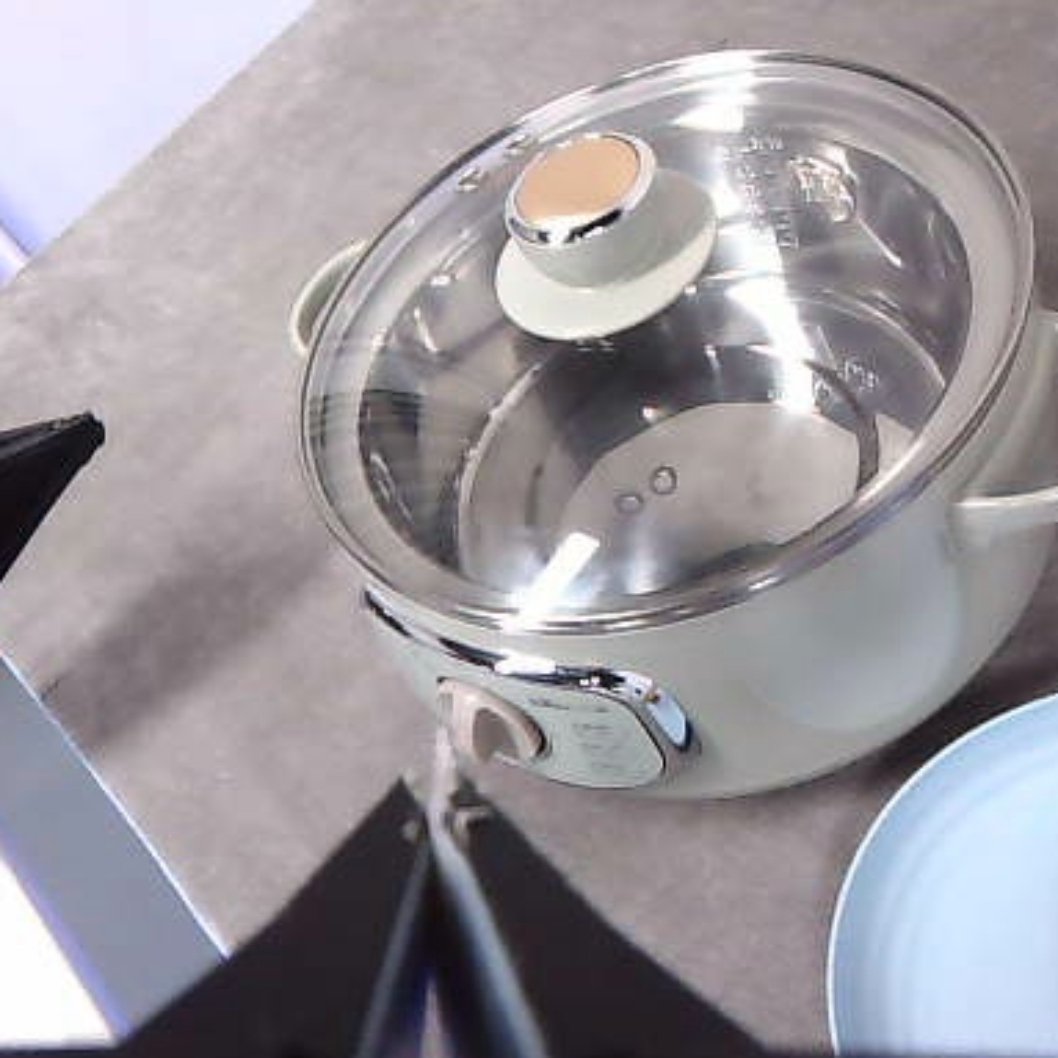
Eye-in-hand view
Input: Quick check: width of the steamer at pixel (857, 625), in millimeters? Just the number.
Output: 228
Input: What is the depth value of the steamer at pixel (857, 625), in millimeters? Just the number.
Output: 356
